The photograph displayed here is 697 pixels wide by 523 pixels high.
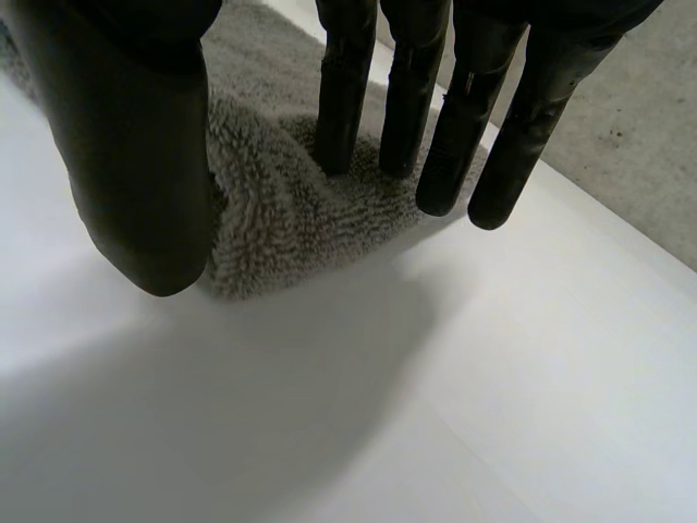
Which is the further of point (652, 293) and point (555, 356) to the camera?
point (652, 293)

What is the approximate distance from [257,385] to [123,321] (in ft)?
0.130

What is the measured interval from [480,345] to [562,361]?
53mm

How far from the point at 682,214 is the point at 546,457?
52.6 centimetres

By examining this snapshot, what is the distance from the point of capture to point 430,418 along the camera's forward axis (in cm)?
13.3

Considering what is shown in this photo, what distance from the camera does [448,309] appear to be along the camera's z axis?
0.176m

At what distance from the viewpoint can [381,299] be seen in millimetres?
164

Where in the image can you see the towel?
(294, 207)

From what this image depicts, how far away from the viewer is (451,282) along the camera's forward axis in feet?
0.618

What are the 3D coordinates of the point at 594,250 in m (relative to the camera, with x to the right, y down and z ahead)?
(0.218, -0.007, 0.372)

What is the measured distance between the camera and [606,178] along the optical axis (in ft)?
1.832

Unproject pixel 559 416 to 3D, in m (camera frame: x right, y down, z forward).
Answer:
(0.083, 0.061, 0.164)

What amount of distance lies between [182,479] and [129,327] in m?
0.042

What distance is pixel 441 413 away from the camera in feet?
0.449

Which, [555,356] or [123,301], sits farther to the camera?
[555,356]

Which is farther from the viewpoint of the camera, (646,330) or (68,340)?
(646,330)

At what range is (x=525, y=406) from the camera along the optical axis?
15.8cm

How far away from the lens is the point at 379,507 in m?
0.105
